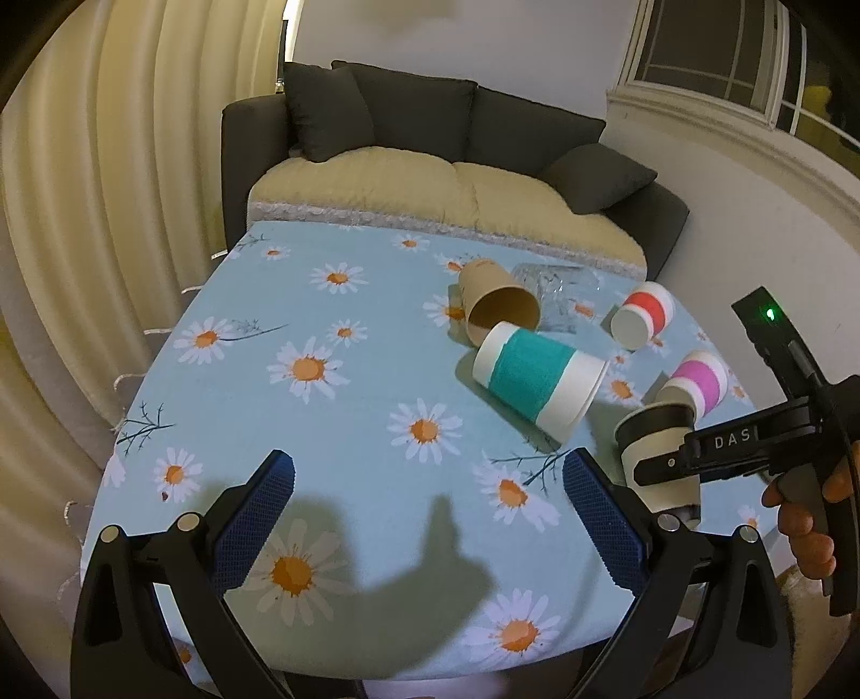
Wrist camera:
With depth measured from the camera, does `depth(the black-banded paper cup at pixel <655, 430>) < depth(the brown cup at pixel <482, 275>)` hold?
Yes.
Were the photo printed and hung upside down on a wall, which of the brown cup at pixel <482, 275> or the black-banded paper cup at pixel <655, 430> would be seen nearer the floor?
The brown cup.
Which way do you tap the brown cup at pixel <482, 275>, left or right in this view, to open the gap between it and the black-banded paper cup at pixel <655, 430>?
Left.
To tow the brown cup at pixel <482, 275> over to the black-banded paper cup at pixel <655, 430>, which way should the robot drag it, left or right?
Right.
